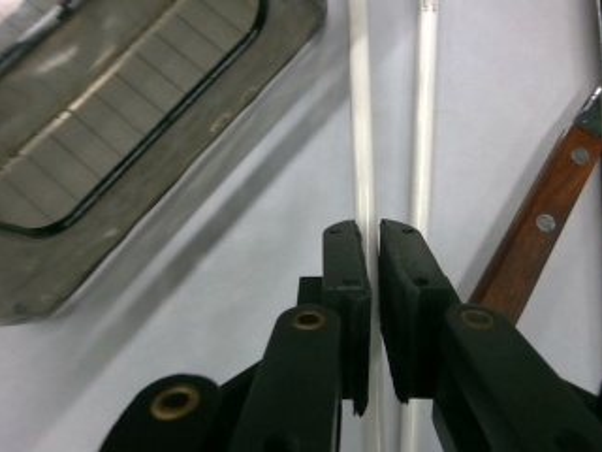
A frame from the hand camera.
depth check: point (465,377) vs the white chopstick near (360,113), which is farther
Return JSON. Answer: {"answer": "white chopstick near (360,113)"}
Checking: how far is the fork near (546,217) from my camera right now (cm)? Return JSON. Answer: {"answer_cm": 12.6}
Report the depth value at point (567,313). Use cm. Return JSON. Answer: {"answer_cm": 12.8}
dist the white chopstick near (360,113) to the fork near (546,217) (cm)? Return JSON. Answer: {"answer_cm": 7.2}
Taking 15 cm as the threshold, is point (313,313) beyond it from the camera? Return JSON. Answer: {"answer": false}
